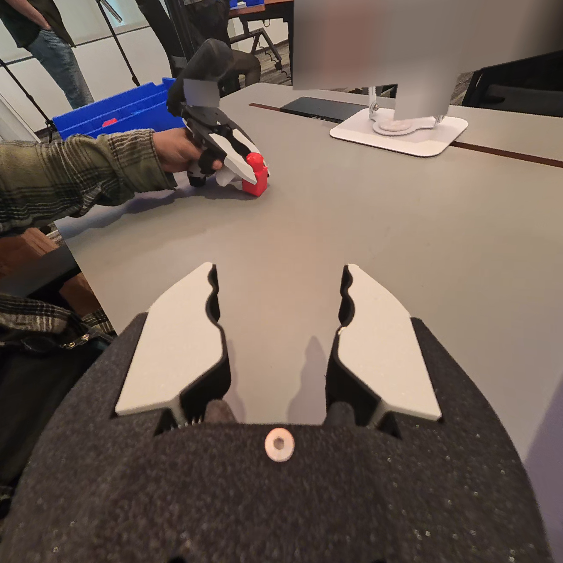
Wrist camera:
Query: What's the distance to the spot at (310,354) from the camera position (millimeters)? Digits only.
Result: 226
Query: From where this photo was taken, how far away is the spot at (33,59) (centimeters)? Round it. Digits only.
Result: 305
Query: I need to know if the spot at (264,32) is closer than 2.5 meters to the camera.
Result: No.
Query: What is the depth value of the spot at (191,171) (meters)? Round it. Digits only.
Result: 0.42
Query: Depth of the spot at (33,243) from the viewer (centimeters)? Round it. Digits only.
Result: 67
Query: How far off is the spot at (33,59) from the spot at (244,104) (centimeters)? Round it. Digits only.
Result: 451
